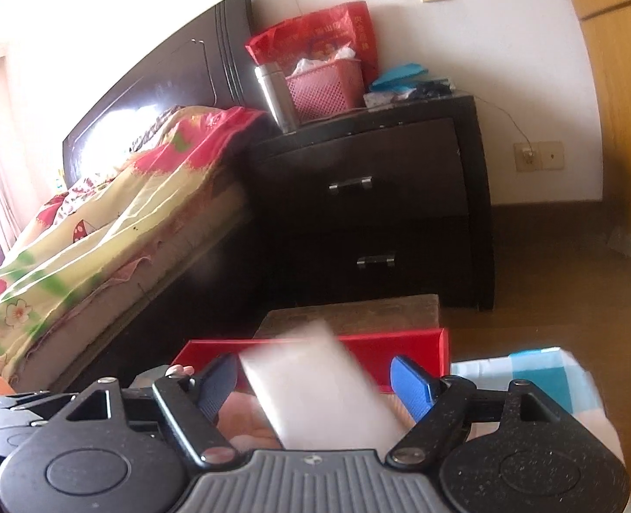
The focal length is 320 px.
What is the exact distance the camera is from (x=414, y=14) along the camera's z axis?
710mm

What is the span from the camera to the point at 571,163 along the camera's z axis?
0.728m

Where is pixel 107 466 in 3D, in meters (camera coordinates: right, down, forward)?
(-0.039, 0.038, 0.041)

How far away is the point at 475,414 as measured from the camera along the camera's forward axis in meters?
0.074

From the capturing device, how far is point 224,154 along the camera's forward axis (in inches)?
26.80

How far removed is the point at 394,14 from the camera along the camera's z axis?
729mm

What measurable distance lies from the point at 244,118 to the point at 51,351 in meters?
0.662

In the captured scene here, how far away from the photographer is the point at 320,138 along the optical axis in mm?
624

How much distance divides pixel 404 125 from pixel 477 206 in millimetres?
206

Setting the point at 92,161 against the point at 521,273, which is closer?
the point at 521,273

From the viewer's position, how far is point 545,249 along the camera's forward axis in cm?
79.2

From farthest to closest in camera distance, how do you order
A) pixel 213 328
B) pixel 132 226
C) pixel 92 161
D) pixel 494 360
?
pixel 92 161 > pixel 213 328 > pixel 132 226 > pixel 494 360

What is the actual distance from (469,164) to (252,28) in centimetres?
77.0

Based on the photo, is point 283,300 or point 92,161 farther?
point 92,161

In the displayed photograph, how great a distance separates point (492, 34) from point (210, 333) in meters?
1.067

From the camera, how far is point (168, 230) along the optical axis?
555 mm

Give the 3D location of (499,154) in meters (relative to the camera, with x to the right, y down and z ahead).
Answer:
(0.546, -0.314, 0.825)

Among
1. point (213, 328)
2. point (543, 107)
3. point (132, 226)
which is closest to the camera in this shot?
point (132, 226)

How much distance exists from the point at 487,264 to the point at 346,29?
733 millimetres

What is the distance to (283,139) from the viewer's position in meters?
0.658

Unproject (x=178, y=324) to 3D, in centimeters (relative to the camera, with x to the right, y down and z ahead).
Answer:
(-25.1, 12.1, 54.9)

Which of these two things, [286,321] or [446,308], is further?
[446,308]

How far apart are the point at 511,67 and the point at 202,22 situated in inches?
38.64
